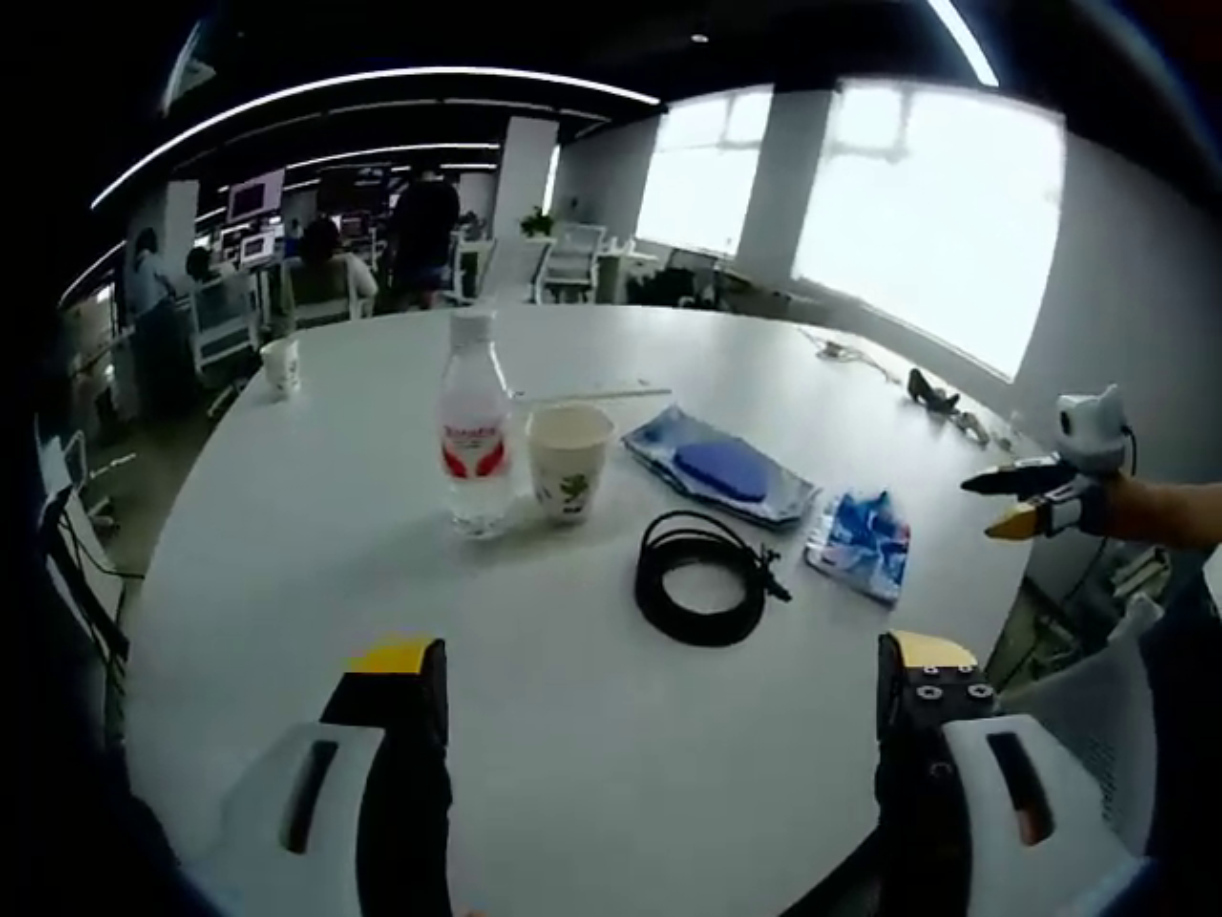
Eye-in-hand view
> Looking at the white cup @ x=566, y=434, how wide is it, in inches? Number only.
2.3
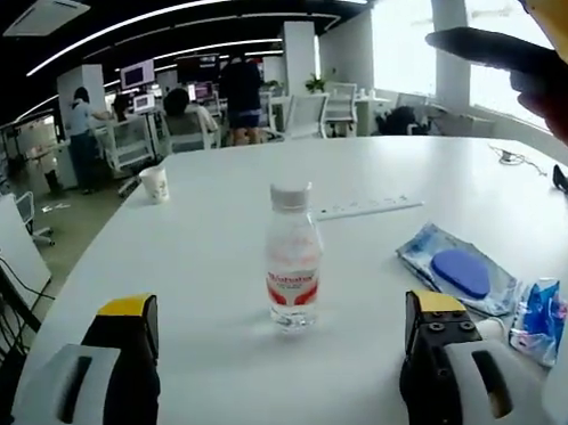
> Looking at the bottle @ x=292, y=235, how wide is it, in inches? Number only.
1.8
